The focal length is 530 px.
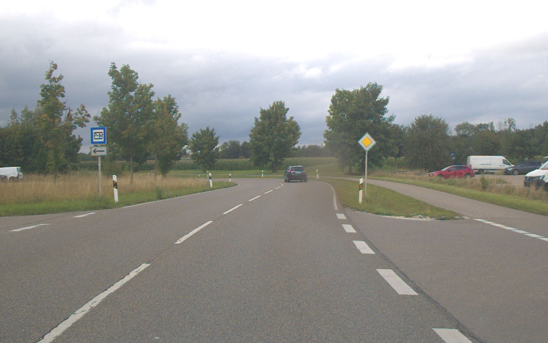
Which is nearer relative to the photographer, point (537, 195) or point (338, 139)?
point (537, 195)

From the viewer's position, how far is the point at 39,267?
7408 millimetres

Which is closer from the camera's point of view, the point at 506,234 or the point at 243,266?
the point at 243,266

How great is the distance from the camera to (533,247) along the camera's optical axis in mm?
10189

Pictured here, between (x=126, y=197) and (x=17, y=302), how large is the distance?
17834 mm

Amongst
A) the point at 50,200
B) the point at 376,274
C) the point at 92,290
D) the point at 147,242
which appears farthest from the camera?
the point at 50,200

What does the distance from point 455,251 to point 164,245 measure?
17.4ft

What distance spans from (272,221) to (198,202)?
7.04 m

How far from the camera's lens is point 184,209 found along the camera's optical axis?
16.8m

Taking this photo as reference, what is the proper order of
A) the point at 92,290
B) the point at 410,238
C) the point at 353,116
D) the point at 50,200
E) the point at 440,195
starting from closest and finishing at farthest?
the point at 92,290
the point at 410,238
the point at 50,200
the point at 440,195
the point at 353,116

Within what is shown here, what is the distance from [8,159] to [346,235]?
70020mm

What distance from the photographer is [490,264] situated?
8.52 metres

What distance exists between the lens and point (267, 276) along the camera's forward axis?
7.19 meters

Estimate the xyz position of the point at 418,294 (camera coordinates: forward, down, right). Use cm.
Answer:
(640, 141, 174)

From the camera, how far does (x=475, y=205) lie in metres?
21.1

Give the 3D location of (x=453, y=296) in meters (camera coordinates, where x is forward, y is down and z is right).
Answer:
(6.32, 1.42, 2.14)

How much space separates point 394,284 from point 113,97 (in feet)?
95.6

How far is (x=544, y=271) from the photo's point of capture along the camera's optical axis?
7.88 m

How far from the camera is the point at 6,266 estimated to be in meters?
7.33

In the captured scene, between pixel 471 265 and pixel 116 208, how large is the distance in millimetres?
11848

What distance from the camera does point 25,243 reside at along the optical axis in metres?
9.43

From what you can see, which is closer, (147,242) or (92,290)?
(92,290)

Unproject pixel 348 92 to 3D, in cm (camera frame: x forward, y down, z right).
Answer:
(6904, -986, 976)
